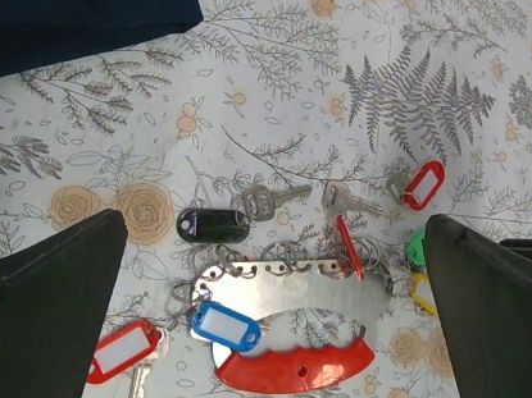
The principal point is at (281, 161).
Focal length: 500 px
Give the position of the blue-tagged key in the camera frame (x right, y up, z backward), in centimetres.
-4.0, -10.3, -31.4

